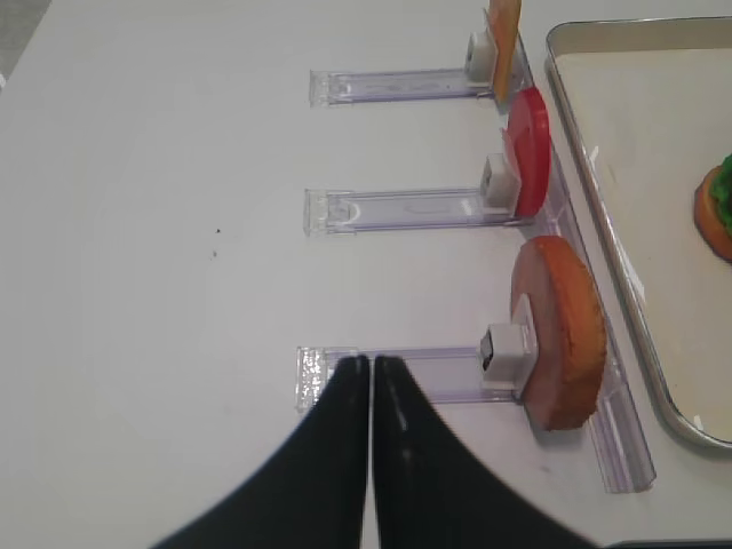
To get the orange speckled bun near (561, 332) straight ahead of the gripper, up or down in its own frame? down
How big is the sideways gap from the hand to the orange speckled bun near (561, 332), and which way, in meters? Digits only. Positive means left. -0.087
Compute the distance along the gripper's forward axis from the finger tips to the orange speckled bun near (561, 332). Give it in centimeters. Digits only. 11.8
